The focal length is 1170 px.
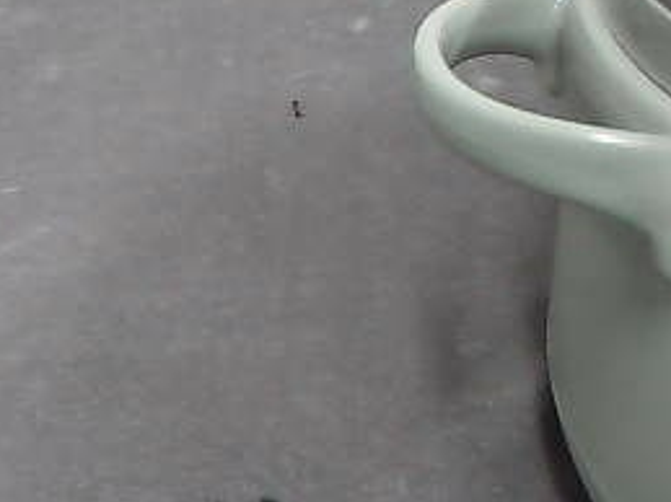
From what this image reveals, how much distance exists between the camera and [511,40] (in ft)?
0.782

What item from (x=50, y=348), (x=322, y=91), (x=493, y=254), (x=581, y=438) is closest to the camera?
(x=581, y=438)

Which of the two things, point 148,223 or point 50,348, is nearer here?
point 50,348

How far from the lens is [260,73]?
1.689 ft

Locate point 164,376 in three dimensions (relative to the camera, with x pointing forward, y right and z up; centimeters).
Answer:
(34.0, -5.0, -3.7)

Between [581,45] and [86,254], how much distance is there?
0.730 feet

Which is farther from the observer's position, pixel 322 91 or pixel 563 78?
pixel 322 91

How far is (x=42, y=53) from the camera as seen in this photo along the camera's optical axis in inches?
21.71

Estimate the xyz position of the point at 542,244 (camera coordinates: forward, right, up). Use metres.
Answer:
(0.385, 0.067, 0.002)

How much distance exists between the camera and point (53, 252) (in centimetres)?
40.0

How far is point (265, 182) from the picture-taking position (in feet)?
1.416

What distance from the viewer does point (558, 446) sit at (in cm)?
30.7

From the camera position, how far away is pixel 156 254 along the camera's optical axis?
1.294 ft

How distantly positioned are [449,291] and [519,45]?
0.451 feet

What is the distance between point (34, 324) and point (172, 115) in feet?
0.481

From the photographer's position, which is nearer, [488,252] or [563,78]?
[563,78]

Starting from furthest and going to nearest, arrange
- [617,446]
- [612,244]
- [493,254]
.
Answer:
[493,254], [617,446], [612,244]

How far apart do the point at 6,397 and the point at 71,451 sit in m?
0.034

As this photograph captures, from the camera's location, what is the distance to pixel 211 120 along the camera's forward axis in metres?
0.477

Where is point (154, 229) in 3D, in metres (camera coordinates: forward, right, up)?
(0.409, -0.064, 0.008)

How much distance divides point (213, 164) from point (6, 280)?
0.097m

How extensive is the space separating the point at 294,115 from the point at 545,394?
19.4 cm

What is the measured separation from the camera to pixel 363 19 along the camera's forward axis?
1.832ft
